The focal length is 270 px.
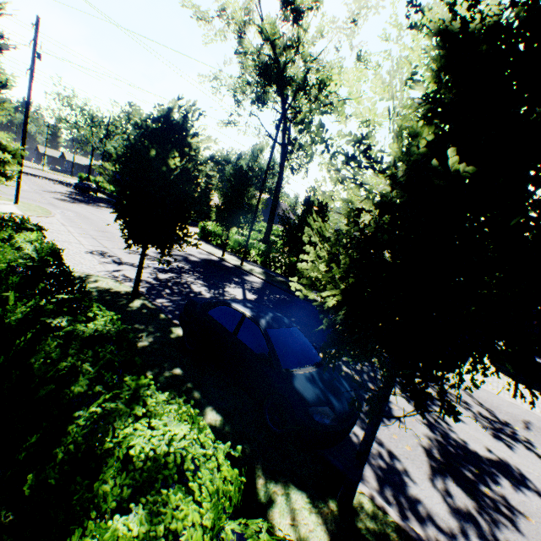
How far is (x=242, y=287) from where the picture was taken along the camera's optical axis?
14.7 metres

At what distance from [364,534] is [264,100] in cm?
3029

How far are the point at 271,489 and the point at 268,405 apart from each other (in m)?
1.34

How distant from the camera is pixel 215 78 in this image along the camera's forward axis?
2459cm

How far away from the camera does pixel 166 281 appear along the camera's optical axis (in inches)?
471

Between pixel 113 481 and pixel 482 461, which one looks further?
pixel 482 461

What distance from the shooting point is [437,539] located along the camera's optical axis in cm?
408

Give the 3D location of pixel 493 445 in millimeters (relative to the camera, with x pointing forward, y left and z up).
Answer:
(6898, -5680, -4452)

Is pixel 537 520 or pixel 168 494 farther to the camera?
pixel 537 520

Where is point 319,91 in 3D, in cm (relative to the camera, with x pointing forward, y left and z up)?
(1880, -344, 1242)

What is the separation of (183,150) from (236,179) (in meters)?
12.7

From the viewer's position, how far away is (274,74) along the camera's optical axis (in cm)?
2077

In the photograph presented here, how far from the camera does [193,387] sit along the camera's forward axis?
18.5ft

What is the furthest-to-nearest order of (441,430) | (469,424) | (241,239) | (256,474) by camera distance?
(241,239), (469,424), (441,430), (256,474)

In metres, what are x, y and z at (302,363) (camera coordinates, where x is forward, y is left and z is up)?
(5.67, -0.66, -1.96)

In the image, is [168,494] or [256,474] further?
[256,474]

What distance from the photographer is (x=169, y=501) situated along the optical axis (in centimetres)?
201

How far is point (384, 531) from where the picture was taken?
12.6ft

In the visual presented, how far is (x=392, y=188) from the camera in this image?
277 cm

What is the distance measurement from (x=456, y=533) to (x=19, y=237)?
10801 millimetres

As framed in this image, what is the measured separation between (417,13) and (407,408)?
8.40m

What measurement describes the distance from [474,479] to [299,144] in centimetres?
728

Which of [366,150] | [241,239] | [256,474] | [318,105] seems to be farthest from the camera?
[241,239]
